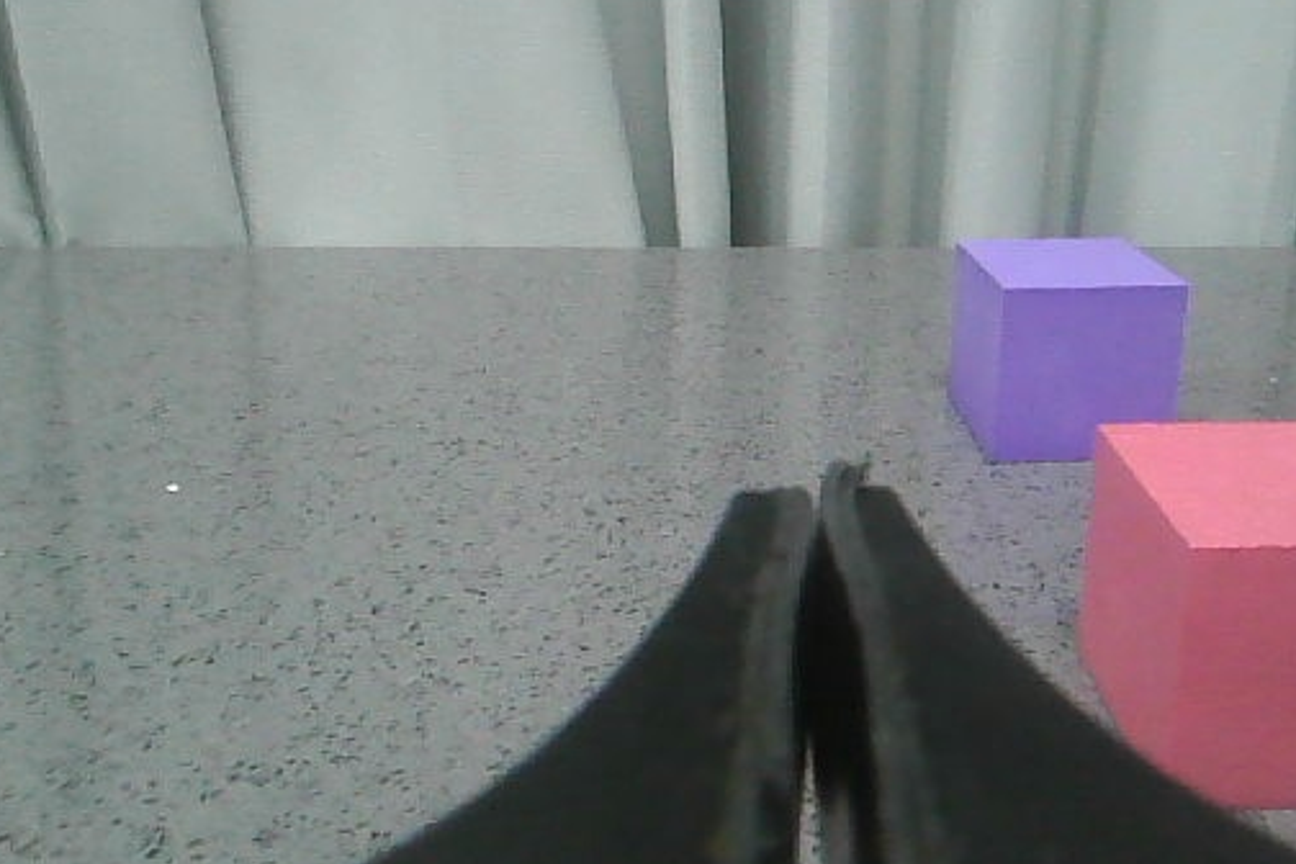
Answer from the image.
<question>Starting from the middle of the photo, should the arm slide right or left to touch the pink block near (1284, 595)?
A: left
B: right</question>
<answer>B</answer>
<question>Assuming identical actual sizes, which would cover more pixels: the purple cube near (1068, 335) or the pink block near (1284, 595)?
A: the pink block
B: the purple cube</question>
<answer>A</answer>
<question>Trimming the image upward from its lower edge, which of the pink block near (1284, 595) or the purple cube near (1068, 335) is the last to be trimmed off?
A: the pink block
B: the purple cube</question>
<answer>B</answer>
<question>Does moving the purple cube near (1068, 335) to the image centre require decreasing its x-coordinate?
A: yes
B: no</question>
<answer>A</answer>
<question>If the photo were rotated 180 degrees, which side would the purple cube near (1068, 335) end up on, left or right?
A: left
B: right</question>
<answer>A</answer>
